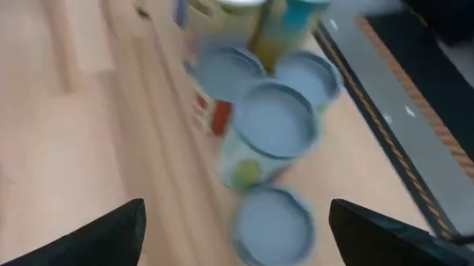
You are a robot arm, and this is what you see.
In reality, the can at 273,132 is 0.057 m wide.
A ruler laid along the can at 273,132 would read about 0.095 m.
